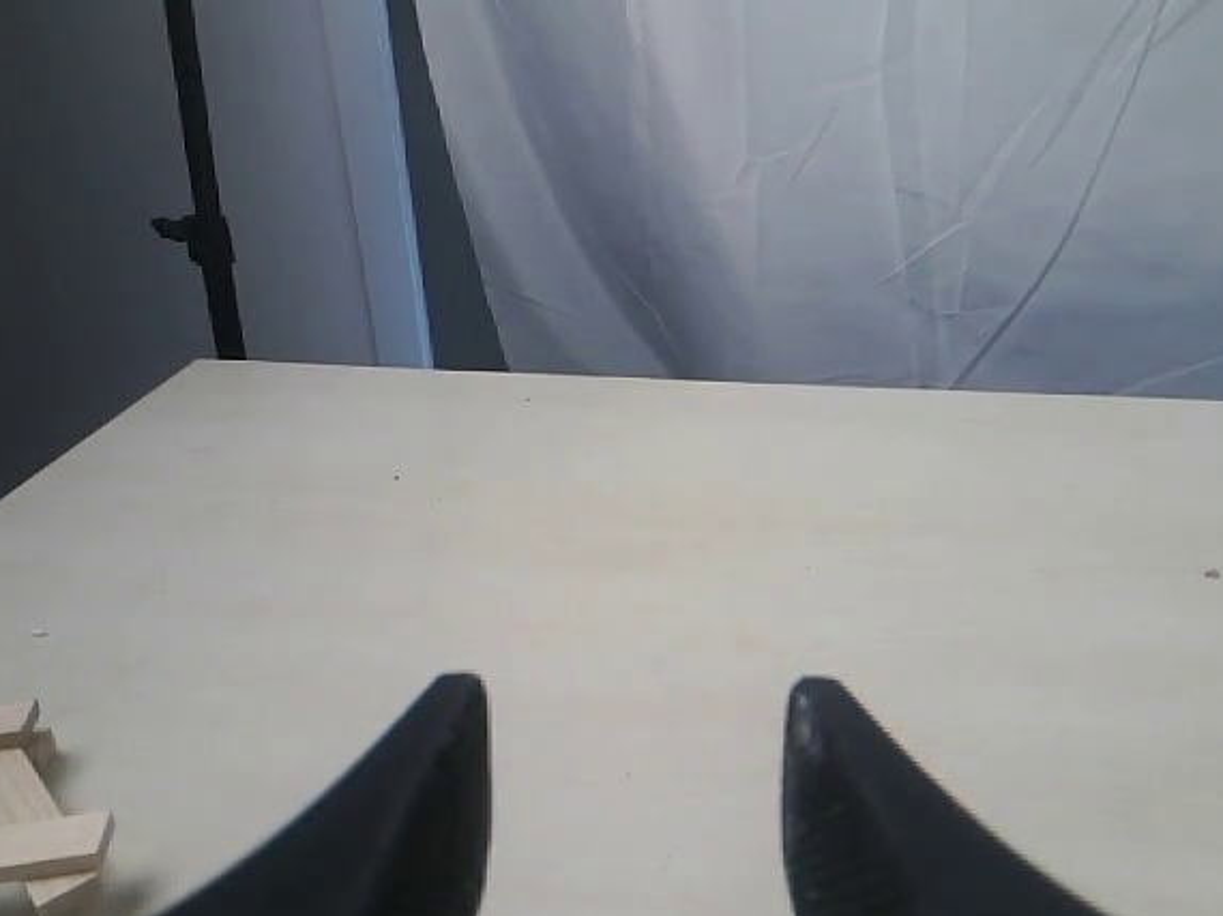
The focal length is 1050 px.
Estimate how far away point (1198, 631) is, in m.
0.441
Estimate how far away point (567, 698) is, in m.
0.412
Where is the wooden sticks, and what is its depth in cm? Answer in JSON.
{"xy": [31, 848], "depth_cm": 31.3}
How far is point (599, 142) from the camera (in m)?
0.821
